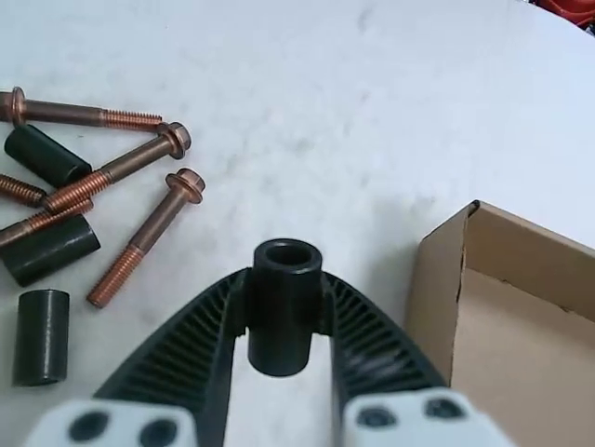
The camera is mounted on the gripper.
From this vantage point, how far off is the box near (435, 298) (mm)? Use a full sentence. Answer: Seen from the camera, the box near (435, 298) lies at a depth of 200 mm.
For the surface at (36, 274) and the sleeve near (284, 320), whose distance to the camera is larger? Use a full sentence. Answer: Comparing the sleeve near (284, 320) and the surface at (36, 274), the more distant object is the surface at (36, 274).
Can you measure the sleeve near (284, 320) to the surface at (289, 198) (mm)? Use a full sentence. Answer: distance from the sleeve near (284, 320) to the surface at (289, 198) is roughly 127 mm
Is it the case that the surface at (522, 131) lies farther from the camera than the surface at (469, 365)? Reply YES or NO. Answer: YES
The surface at (357, 429) or the surface at (282, 196): which one is nearer the camera? Use a full sentence. Answer: In the depth comparison of the surface at (357, 429) and the surface at (282, 196), the closer one is the surface at (357, 429).
What's the camera's distance to the surface at (325, 133) (mm)? Use a full sentence. Answer: The range from the camera to the surface at (325, 133) is 274 mm.
Could you estimate how far the surface at (289, 198) is from the camera (mm)? Use a full sentence. Answer: From where the picture was taken, the surface at (289, 198) is about 241 mm away.
Could you work out the distance between the box near (435, 298) and the surface at (325, 133) (mm)? Use a full sentence. Answer: The straight-line distance between the box near (435, 298) and the surface at (325, 133) is 130 mm.
